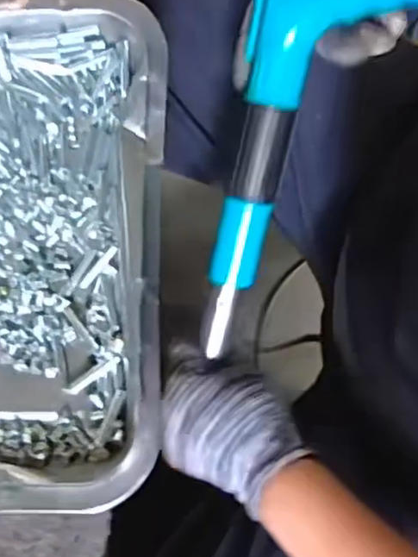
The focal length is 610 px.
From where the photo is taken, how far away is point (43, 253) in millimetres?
312

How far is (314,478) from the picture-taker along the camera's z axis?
1.246 ft

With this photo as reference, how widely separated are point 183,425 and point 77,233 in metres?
0.165

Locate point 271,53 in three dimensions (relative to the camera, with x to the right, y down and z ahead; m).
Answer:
(0.036, -0.134, 0.362)

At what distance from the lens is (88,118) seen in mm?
323

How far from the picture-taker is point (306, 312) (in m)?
0.972

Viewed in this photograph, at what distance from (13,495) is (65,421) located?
41 millimetres

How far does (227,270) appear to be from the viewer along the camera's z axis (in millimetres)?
407

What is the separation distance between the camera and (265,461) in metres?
0.389

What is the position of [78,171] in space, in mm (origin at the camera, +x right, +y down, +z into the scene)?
(-69, -57, 313)

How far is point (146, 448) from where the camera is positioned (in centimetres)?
26.8

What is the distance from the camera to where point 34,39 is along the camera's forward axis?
0.318 m

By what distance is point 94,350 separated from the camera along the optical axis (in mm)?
300

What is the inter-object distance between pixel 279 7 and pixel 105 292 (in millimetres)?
194

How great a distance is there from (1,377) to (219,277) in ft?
0.546

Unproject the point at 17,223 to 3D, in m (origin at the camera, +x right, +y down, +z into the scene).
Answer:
(-0.102, -0.029, 0.312)
